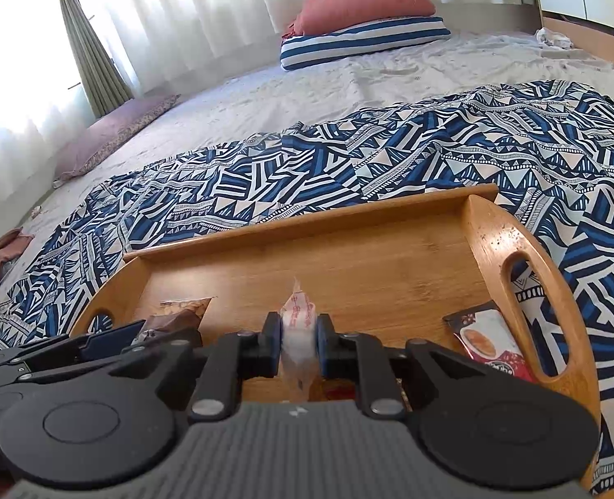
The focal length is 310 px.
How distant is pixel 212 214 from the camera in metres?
0.354

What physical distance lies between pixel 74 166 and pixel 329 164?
1191 mm

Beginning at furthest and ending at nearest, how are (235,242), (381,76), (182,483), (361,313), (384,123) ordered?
(381,76) > (384,123) > (235,242) > (361,313) > (182,483)

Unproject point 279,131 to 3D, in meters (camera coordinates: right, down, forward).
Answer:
(-0.047, -0.202, 0.501)

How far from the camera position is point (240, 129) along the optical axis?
23.32 inches

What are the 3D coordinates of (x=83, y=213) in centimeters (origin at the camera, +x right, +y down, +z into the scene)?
(-49.5, -7.8, 54.7)

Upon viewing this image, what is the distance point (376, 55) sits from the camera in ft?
2.824

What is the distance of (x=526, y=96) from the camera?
374 millimetres

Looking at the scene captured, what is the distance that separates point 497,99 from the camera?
0.385 meters

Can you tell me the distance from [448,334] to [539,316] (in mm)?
66

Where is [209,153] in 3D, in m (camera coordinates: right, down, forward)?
(-0.178, -0.175, 0.521)

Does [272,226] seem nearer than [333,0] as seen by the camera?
Yes

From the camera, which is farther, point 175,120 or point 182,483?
point 175,120

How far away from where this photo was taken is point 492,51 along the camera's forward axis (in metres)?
0.640

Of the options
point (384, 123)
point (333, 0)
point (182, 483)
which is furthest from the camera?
point (333, 0)

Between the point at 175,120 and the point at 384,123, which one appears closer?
the point at 384,123

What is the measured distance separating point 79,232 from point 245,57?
1.233 meters

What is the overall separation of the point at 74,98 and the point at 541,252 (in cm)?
186.6

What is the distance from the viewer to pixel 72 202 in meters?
0.705

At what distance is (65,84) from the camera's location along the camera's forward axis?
41.65 inches

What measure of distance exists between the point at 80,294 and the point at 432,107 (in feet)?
1.812

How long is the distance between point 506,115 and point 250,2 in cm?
134.3

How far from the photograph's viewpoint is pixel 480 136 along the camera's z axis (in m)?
0.319
